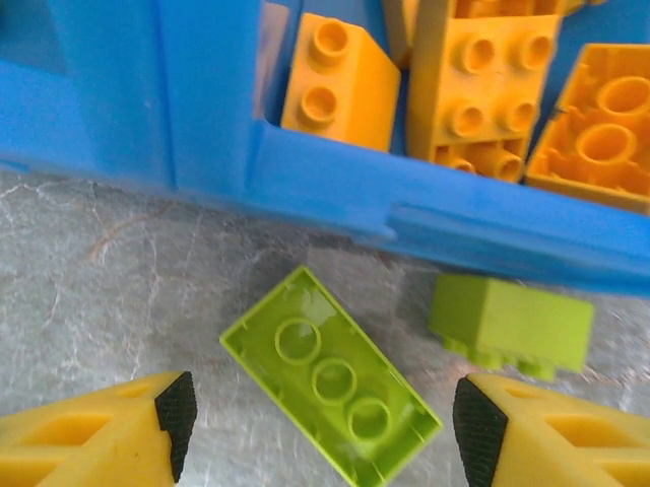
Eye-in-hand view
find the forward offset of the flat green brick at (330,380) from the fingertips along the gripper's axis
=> around 1.8 cm
